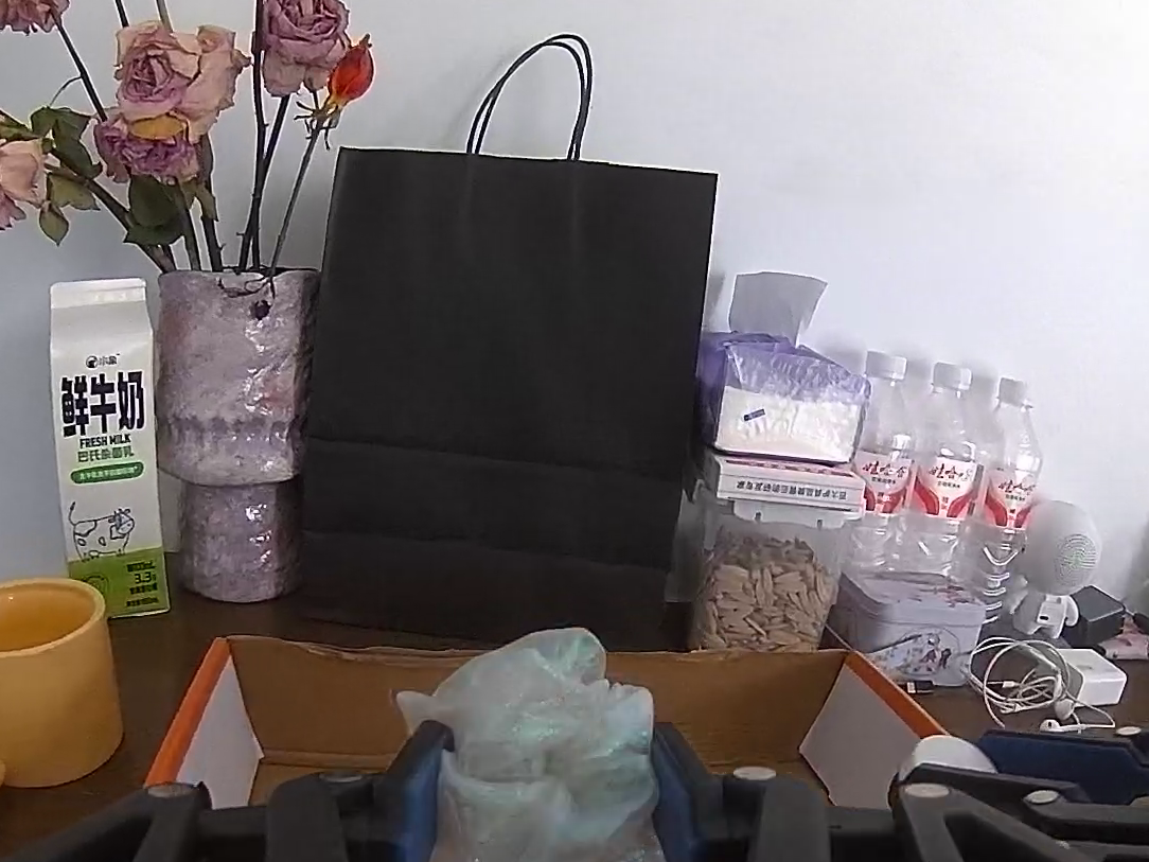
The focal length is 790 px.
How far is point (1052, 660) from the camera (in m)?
0.530
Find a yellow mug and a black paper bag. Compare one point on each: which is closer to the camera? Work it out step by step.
Yellow mug: pixel (22, 707), depth ≈ 30.1 cm
Black paper bag: pixel (505, 315), depth ≈ 48.9 cm
Comparison: 30.1 < 48.9
Closer: yellow mug
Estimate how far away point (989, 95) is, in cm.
51.2
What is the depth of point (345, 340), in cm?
49.4
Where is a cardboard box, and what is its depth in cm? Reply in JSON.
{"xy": [269, 711], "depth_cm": 36.3}
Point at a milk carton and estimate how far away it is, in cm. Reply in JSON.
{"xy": [99, 319], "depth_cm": 44.3}
